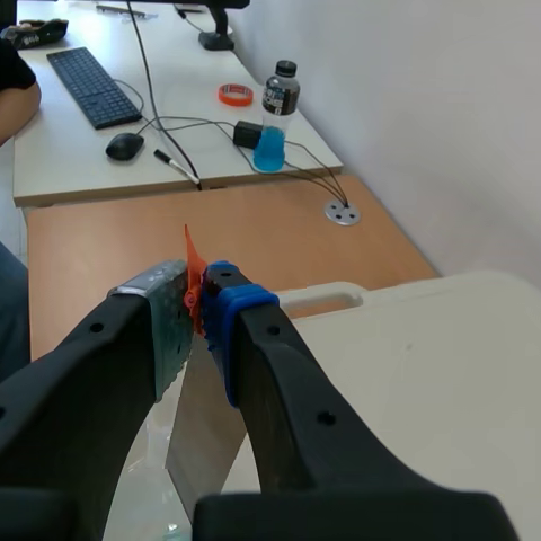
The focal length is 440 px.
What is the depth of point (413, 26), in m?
0.77
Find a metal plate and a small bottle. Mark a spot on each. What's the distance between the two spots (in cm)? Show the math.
Metal plate: at (343, 214), depth ≈ 89.5 cm
Small bottle: at (281, 100), depth ≈ 83.7 cm
Offset in the image plane ≈ 24.7 cm
Depth offset = 89.5 - 83.7 = 5.8 cm
Straight-line distance = sqrt(offset in the image plane^2 + depth offset^2) = sqrt(24.7^2 + 5.8^2) = 25.4 cm
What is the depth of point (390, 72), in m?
0.84
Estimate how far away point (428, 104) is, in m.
0.77
